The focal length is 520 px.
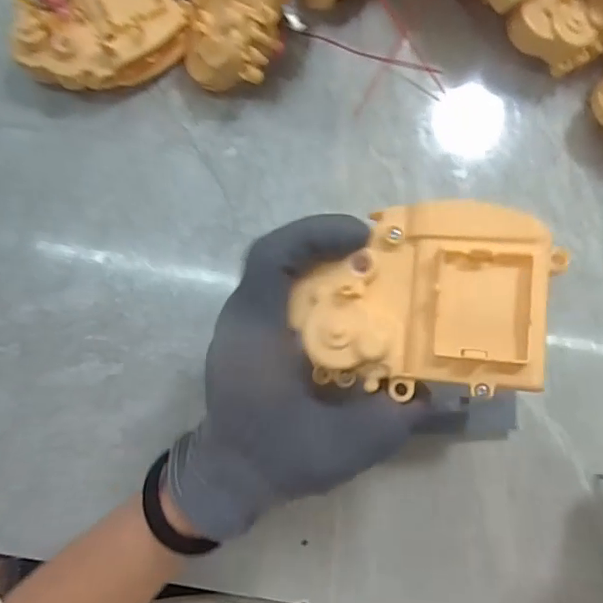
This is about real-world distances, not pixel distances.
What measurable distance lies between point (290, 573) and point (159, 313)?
0.585 feet

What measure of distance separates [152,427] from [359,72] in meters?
0.262

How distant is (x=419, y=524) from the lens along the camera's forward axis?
315 millimetres

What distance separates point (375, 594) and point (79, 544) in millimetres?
175

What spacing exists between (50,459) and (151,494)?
0.388ft

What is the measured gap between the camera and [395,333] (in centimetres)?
18.9

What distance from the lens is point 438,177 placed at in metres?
0.335

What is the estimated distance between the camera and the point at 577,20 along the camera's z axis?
299 mm

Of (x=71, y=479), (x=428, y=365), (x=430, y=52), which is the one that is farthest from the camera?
(x=430, y=52)

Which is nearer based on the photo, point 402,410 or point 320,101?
point 402,410

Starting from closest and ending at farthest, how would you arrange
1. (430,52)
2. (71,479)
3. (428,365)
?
(428,365)
(71,479)
(430,52)

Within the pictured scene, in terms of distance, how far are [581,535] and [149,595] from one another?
0.254 metres

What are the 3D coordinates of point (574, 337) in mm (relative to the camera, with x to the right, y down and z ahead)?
(174, 23, 323)

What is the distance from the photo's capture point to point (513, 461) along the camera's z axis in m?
0.313

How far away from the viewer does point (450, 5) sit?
343mm

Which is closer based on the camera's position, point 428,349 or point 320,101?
point 428,349

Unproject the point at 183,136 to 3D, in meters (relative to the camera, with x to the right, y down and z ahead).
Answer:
(-0.076, -0.106, 0.334)

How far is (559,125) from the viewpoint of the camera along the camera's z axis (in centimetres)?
33.1

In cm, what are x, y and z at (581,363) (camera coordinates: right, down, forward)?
(17.7, 3.9, 32.1)

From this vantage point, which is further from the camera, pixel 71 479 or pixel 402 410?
pixel 71 479

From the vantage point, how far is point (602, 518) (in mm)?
311

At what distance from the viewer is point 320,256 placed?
194 mm

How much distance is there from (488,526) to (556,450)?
6.3 centimetres
